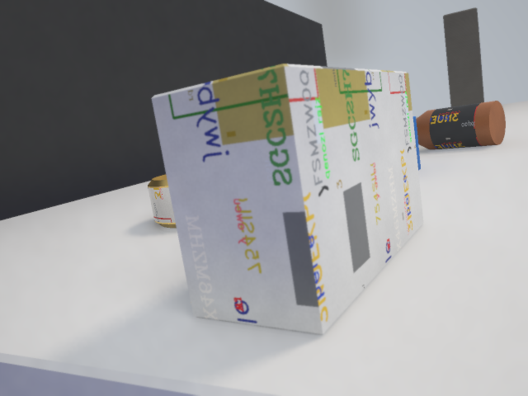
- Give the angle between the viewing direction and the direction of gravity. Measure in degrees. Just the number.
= 81
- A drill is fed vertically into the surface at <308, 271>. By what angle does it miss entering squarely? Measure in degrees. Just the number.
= 90
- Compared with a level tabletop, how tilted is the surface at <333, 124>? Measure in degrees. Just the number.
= 90
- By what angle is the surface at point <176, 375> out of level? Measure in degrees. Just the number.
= 1
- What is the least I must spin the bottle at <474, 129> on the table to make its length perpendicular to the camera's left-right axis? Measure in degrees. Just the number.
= 42
